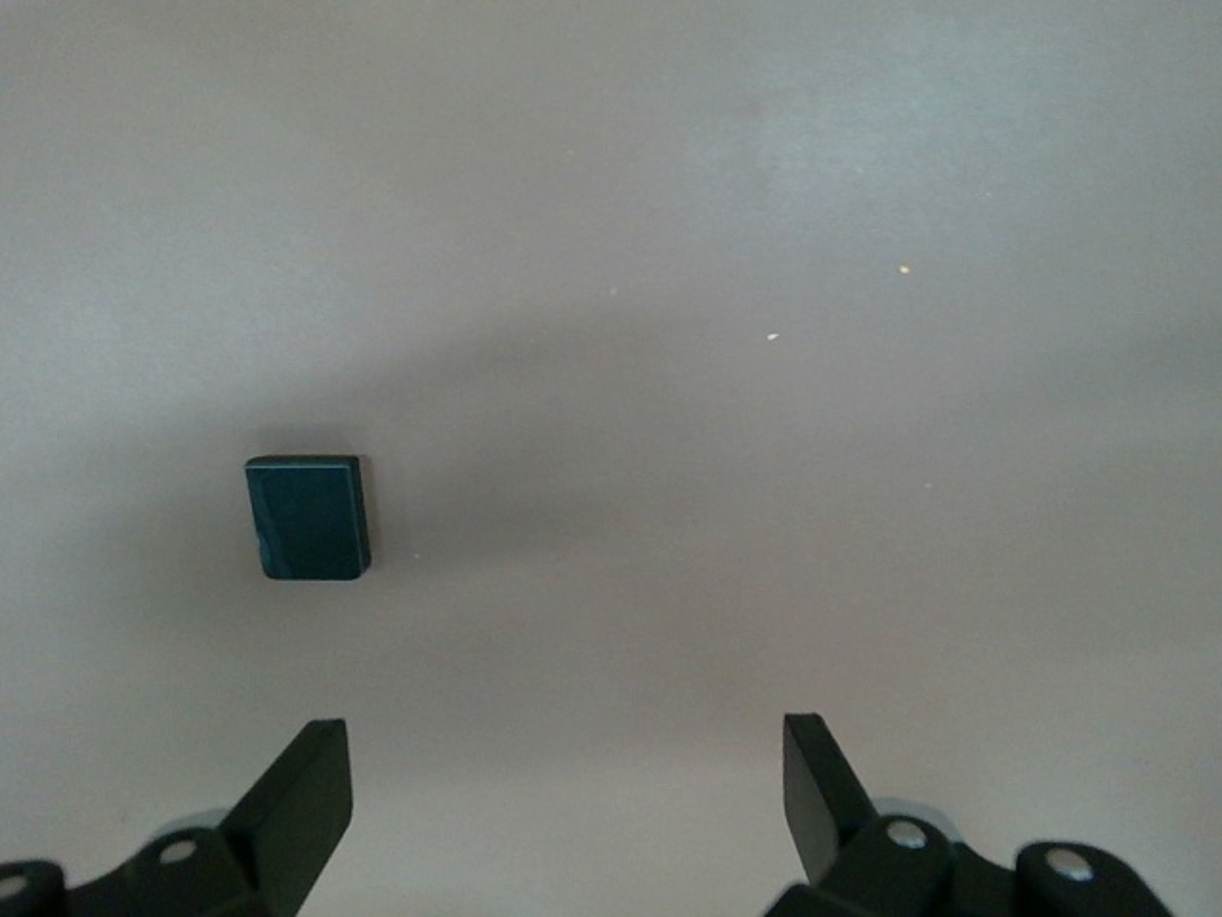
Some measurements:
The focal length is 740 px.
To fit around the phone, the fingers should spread 7.5 cm.
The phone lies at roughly 48.3 cm from the camera.
